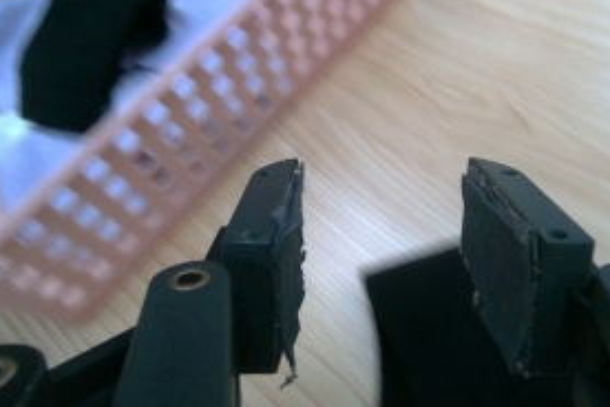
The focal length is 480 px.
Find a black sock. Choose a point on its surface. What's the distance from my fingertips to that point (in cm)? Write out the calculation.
Where the fingertips would meet: at (379, 197), depth ≈ 11.2 cm
Black sock: at (102, 21), depth ≈ 25.7 cm
Forward = object depth - fingertip depth = 25.7 - 11.2 = 14.5 cm
Right of the fingertips ≈ -13.7 cm
Down from the fingertips ≈ -8.7 cm
Total distance = sqrt(forward^2 + right^2 + down^2) = sqrt(14.5^2 + (-13.7)^2 + (-8.7)^2) = 21.8 cm
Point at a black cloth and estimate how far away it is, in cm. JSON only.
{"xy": [454, 394], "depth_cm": 18.5}
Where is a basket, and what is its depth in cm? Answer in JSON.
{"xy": [34, 259], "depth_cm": 17.4}
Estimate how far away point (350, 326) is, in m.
0.20
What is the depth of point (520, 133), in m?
0.24
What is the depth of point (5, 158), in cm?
24.6
